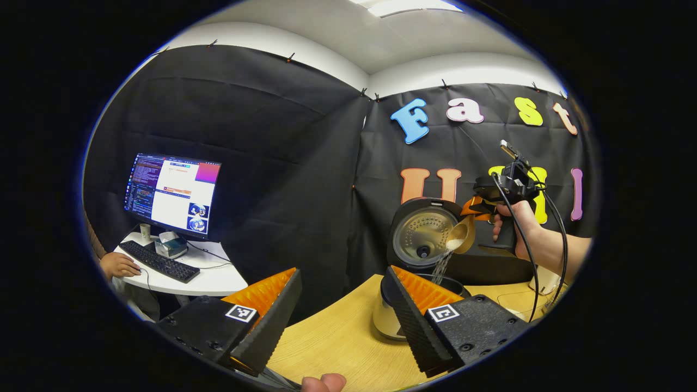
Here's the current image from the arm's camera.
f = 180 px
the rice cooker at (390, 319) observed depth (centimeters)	25.6
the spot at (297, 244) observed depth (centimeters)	80.5
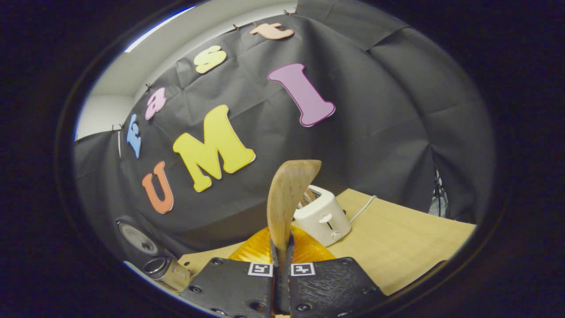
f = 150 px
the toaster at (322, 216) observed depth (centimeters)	32.0
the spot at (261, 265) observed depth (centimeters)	7.0
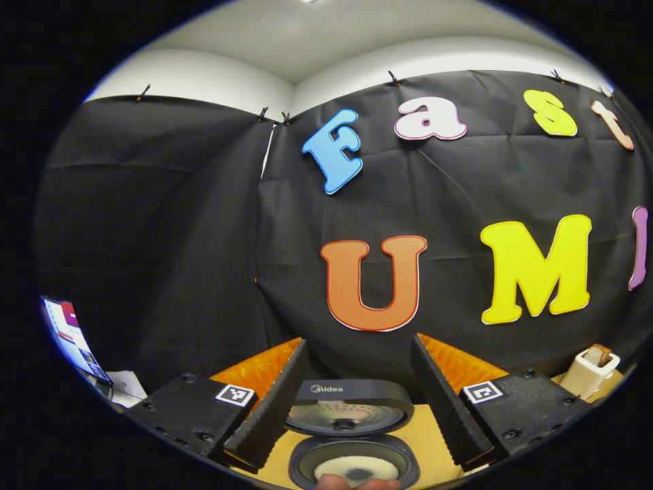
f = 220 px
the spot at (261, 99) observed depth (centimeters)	133.3
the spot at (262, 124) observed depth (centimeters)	86.1
